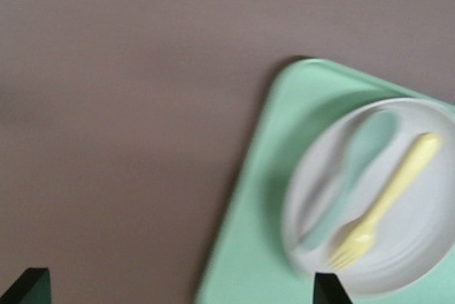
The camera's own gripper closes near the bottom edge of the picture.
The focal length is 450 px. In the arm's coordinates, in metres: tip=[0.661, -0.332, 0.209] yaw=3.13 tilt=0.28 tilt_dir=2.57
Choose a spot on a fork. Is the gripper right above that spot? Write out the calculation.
Fork: at (387, 198)
Where the gripper would land: (136, 148)
Error right in the picture ≈ 0.224 m
Error up in the picture ≈ -0.062 m
Picture right, in the arm's axes = (cos(yaw), sin(yaw)) = (cos(3.13), sin(3.13)) = (-1.000, 0.012)
Picture up, in the arm's axes = (-sin(yaw), cos(yaw)) = (-0.012, -1.000)
Move = error right × picture right + error up × picture up = 0.224 × (-1.000, 0.012) + (-0.062) × (-0.012, -1.000) = (-0.223, 0.065) m
Goal = tip + move = (0.661, -0.332) + (-0.223, 0.065) = (0.438, -0.267) m
Length of the move = √((-0.223)² + 0.065²) = 0.232 m
Lined up (within 0.02 m)? 0.232 ≥ 0.02, so no
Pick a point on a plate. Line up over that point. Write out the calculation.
Plate: at (442, 192)
Where the gripper would land: (136, 148)
Error right in the picture ≈ 0.287 m
Error up in the picture ≈ -0.066 m
Picture right, in the arm's axes = (cos(yaw), sin(yaw)) = (cos(3.13), sin(3.13)) = (-1.000, 0.012)
Picture up, in the arm's axes = (-sin(yaw), cos(yaw)) = (-0.012, -1.000)
Move = error right × picture right + error up × picture up = 0.287 × (-1.000, 0.012) + (-0.066) × (-0.012, -1.000) = (-0.286, 0.069) m
Goal = tip + move = (0.661, -0.332) + (-0.286, 0.069) = (0.375, -0.263) m
Length of the move = √((-0.286)² + 0.069²) = 0.294 m
Already lined up (within 0.02 m)? 0.294 ≥ 0.02, so no
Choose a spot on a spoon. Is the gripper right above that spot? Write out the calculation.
Spoon: at (351, 175)
Where the gripper would land: (136, 148)
Error right in the picture ≈ 0.189 m
Error up in the picture ≈ -0.039 m
Picture right, in the arm's axes = (cos(yaw), sin(yaw)) = (cos(3.13), sin(3.13)) = (-1.000, 0.012)
Picture up, in the arm's axes = (-sin(yaw), cos(yaw)) = (-0.012, -1.000)
Move = error right × picture right + error up × picture up = 0.189 × (-1.000, 0.012) + (-0.039) × (-0.012, -1.000) = (-0.189, 0.041) m
Goal = tip + move = (0.661, -0.332) + (-0.189, 0.041) = (0.472, -0.291) m
Length of the move = √((-0.189)² + 0.041²) = 0.193 m
Lined up (within 0.02 m)? 0.193 ≥ 0.02, so no
